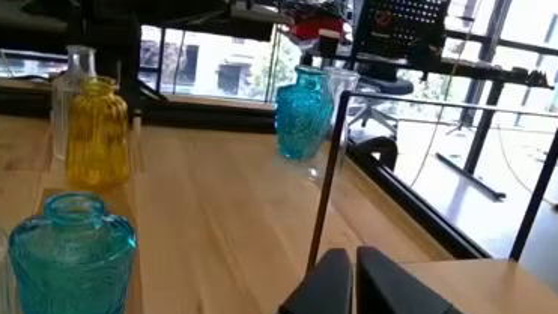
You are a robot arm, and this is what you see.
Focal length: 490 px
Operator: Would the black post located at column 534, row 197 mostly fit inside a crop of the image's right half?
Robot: yes
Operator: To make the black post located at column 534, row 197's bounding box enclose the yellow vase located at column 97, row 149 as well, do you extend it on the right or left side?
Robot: left
